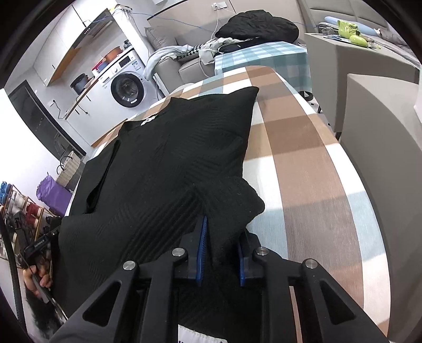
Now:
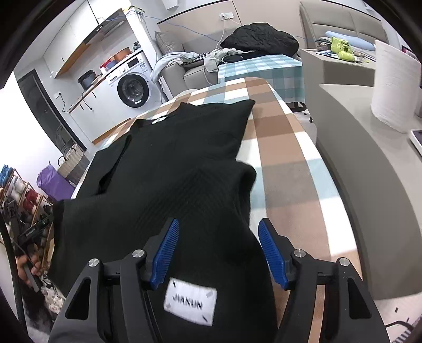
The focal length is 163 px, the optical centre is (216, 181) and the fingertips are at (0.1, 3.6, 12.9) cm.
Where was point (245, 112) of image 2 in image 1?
[247, 103]
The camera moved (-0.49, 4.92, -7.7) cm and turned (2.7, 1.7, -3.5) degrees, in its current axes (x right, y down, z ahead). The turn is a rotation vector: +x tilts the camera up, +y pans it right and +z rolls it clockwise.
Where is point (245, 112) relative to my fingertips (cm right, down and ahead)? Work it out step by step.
Same point in image 1: (247, 103)
Lens distortion: too large to triangulate
Depth by eye ≈ 29.2 cm
Right of the camera ≈ 5.6 cm
Down from the camera ≈ -13.3 cm
Offset = (right, down, depth) − fingertips = (5.6, -13.3, 29.2) − (0.1, 3.6, 12.9) = (5.5, -16.9, 16.3) cm
Would the fingertips close on that exact spot? no
